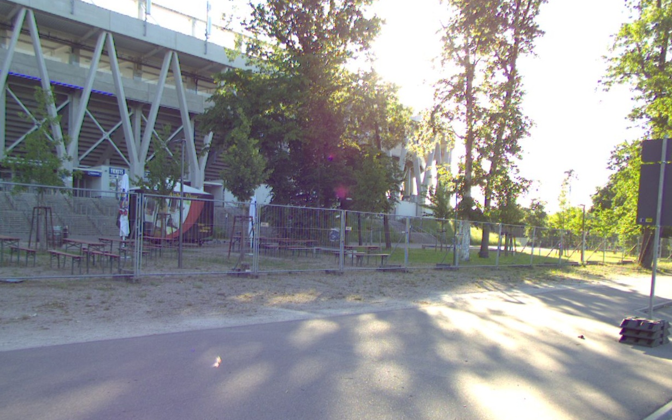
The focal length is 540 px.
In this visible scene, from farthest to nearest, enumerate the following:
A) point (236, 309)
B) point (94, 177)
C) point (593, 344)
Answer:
1. point (94, 177)
2. point (236, 309)
3. point (593, 344)

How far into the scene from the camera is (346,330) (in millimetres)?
7570

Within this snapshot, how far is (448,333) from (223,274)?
25.9ft

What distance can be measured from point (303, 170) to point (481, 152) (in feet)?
35.6

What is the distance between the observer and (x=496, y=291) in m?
14.5

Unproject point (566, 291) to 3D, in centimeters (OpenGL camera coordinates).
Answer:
(615, -216, -1561)

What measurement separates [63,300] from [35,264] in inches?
271

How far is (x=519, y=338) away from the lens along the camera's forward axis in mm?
7923

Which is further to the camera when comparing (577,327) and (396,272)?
(396,272)

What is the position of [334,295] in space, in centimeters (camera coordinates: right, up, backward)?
(-5, -177, -1170)

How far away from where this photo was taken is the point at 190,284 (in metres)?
11.7

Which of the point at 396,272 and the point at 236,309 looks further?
the point at 396,272

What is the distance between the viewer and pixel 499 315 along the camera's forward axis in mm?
10185

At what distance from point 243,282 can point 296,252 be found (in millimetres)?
13487

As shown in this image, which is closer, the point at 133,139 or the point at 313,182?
the point at 313,182

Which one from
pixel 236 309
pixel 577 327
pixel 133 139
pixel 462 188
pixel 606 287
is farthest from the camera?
pixel 133 139

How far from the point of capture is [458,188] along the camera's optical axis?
3168 centimetres

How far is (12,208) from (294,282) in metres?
38.2

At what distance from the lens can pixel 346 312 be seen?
30.8 ft

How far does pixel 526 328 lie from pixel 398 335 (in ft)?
8.66

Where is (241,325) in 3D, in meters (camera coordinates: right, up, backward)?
(-1.34, -1.58, -7.52)

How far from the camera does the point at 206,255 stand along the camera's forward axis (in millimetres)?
22386

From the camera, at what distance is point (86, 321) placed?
22.7 feet
